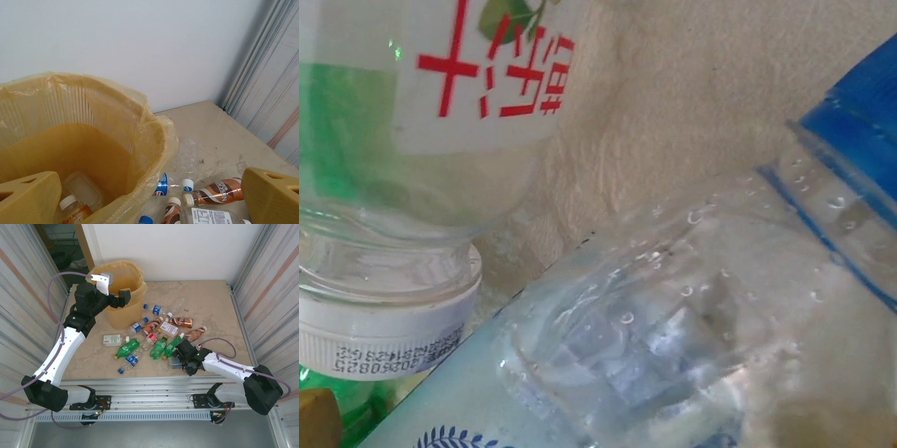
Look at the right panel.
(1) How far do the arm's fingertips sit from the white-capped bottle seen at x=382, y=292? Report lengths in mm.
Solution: 46 millimetres
